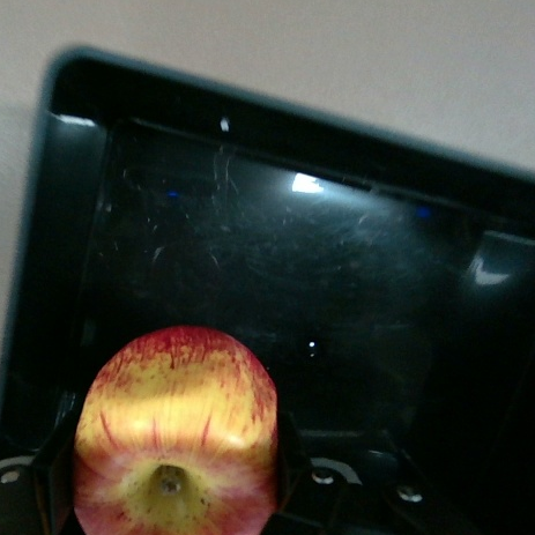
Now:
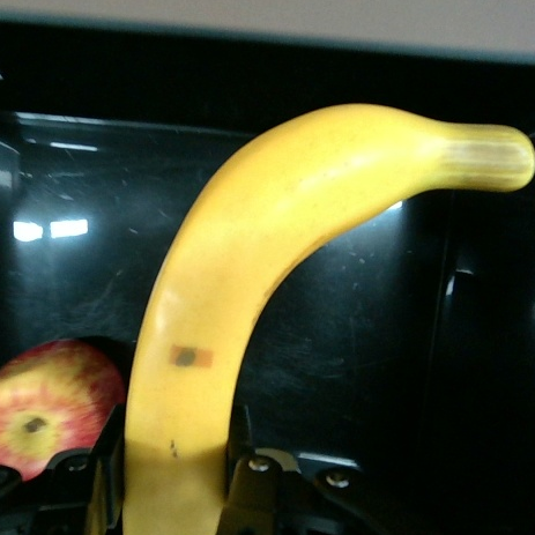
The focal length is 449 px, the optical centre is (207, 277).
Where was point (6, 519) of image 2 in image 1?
on the gripper
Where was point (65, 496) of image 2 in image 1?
on the gripper
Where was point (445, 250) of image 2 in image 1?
out of view
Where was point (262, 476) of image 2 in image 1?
on the gripper
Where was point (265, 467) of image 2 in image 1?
on the gripper
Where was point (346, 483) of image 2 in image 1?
on the gripper
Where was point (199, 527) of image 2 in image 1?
out of view
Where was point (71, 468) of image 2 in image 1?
on the gripper
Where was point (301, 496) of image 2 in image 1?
on the gripper
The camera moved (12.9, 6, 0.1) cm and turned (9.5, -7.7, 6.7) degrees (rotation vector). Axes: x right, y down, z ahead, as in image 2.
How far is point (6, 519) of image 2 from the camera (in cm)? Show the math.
In image 1: it moves with the camera, so can't triangulate
Depth ≈ 10.5 cm
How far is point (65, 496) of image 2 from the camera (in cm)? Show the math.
In image 1: it moves with the camera, so can't triangulate
Depth ≈ 10.3 cm
